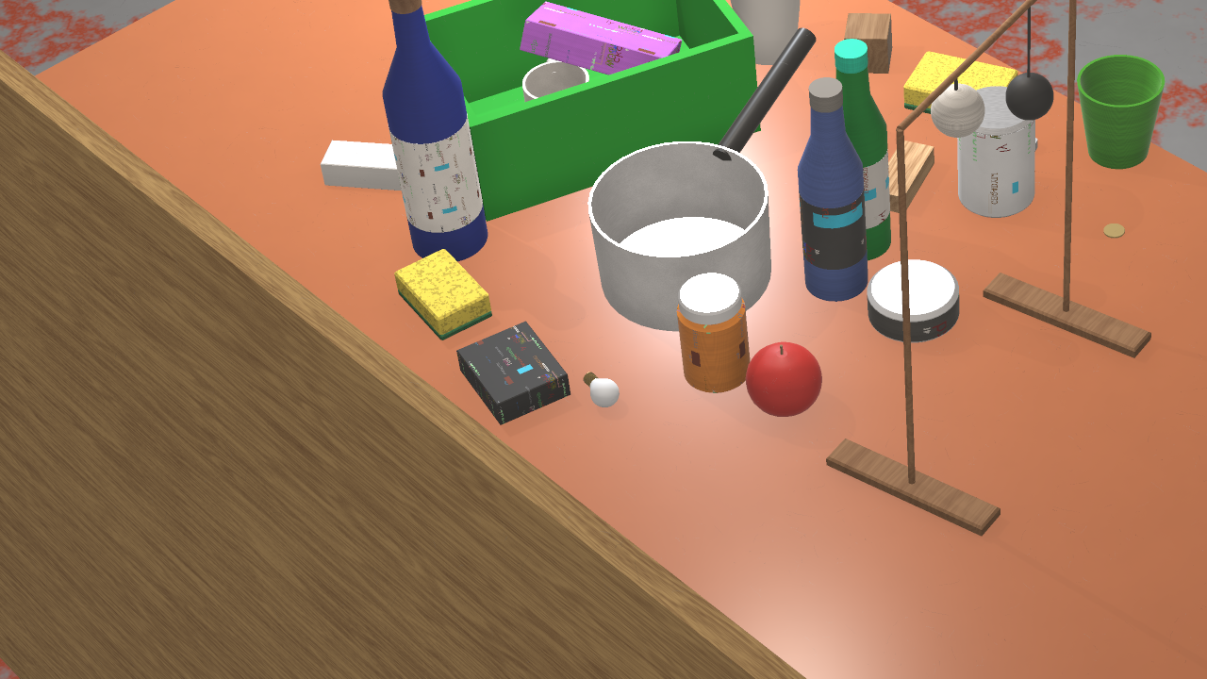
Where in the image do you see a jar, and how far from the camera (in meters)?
[713, 333], 2.328 meters

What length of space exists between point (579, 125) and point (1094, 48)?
4.562 feet

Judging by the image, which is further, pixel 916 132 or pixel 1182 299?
pixel 916 132

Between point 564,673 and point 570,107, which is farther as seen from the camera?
point 570,107

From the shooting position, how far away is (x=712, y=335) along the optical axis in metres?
2.330

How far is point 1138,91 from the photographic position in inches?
100.89

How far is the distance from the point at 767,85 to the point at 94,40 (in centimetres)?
176.6

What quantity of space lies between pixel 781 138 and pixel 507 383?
450mm

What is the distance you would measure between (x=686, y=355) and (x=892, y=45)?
21.63 inches

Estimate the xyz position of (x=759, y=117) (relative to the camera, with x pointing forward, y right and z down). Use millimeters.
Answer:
(2522, 151, -215)

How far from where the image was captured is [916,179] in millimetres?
2553

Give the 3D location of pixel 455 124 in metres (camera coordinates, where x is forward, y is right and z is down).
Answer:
(2.462, -0.140, -0.204)

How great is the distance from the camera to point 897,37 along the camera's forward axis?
275.5cm

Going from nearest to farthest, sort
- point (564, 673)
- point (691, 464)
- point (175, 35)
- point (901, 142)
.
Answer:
point (564, 673)
point (901, 142)
point (691, 464)
point (175, 35)

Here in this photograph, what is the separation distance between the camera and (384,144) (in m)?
2.663

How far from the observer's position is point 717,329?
2.327 m

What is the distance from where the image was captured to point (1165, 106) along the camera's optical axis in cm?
362.4

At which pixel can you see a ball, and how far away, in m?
(1029,96), 2.146 m

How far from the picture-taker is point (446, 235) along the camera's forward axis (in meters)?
2.536
